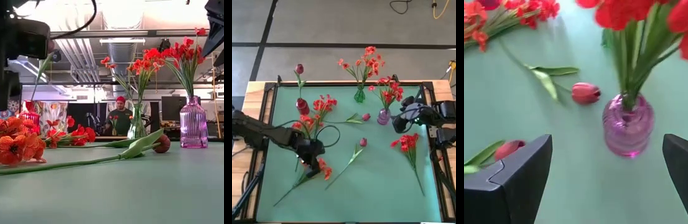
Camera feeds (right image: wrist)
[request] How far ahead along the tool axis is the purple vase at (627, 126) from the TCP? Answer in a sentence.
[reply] Ignoring sideways offset, the purple vase at (627, 126) is ahead of the fingertips along the tool axis by 0.099 metres.
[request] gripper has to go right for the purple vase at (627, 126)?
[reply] Yes.
